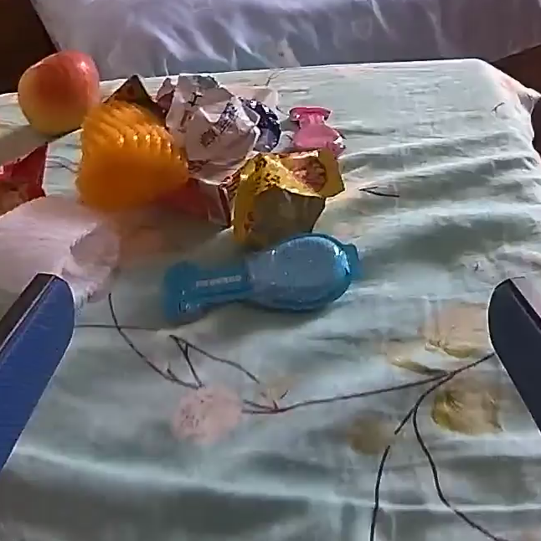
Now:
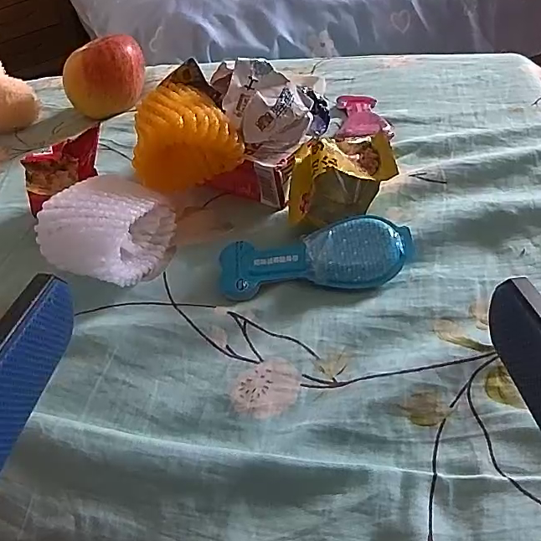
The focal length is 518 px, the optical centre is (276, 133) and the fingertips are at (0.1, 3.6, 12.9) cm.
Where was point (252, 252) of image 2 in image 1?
[195, 273]
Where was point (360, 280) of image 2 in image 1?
[305, 301]
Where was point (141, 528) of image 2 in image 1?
out of view
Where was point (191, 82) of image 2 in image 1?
[135, 99]
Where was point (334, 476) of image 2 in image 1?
[273, 505]
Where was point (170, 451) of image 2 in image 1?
[109, 477]
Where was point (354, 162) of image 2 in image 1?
[299, 178]
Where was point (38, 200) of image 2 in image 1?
out of view
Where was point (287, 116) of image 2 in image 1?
[232, 132]
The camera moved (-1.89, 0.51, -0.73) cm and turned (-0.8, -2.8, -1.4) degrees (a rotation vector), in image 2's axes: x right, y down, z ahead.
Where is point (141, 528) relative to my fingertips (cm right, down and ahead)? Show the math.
Match in image 1: out of view, so can't triangulate
Depth by eye ≈ 14.9 cm
Right of the camera ≈ -5.2 cm
Down from the camera ≈ 15.1 cm
From the fingertips = (right, down, depth) - fingertips = (-5.2, 15.1, 14.9) - (0.1, 3.6, 12.9) = (-5.3, 11.5, 2.0) cm
Would the fingertips close on that exact spot? no
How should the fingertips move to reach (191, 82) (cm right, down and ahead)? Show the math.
Match in image 1: (135, 99)
Lens distortion: too large to triangulate
Depth by eye ≈ 34.9 cm
Right of the camera = (x - centre x) * depth / focal length = (191 - 276) * 34.9 / 518 = -5.7 cm
Down from the camera = (y - centre y) * depth / focal length = (82 - 133) * 34.9 / 518 = -3.4 cm
From the fingertips = (right, down, depth) - fingertips = (-5.7, -3.4, 34.9) - (0.1, 3.6, 12.9) = (-5.8, -7.0, 22.0) cm
Would the fingertips close on that exact spot? no
